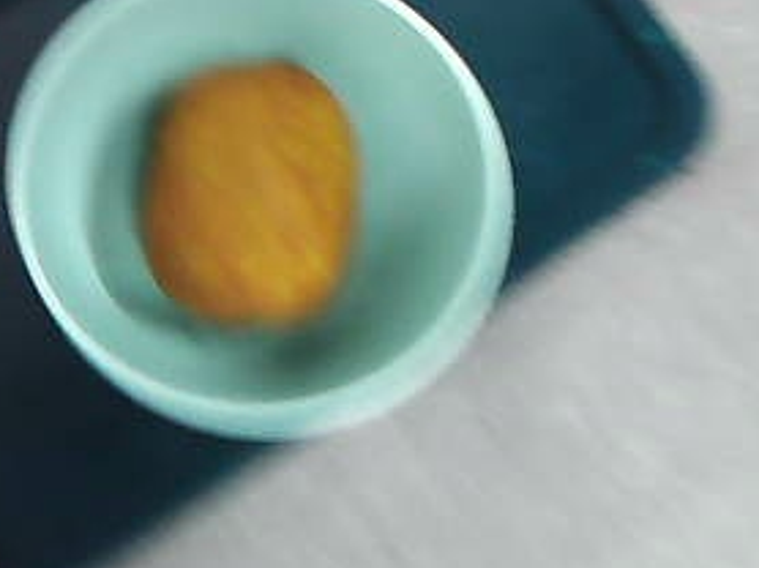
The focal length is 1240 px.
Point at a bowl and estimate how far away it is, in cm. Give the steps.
Pixel: (421, 288)
Edge pixels: (77, 10), (440, 373)
Apparent size = √((440 − 77)² + (373 − 10)²) = 513 px
Real size ≈ 12.9 cm
Depth = focal length × real size ÷ apparent size = 1240 × 12.9 ÷ 513 = 31.2 cm
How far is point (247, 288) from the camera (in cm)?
32.1
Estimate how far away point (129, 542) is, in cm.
34.2
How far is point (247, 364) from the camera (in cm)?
33.7
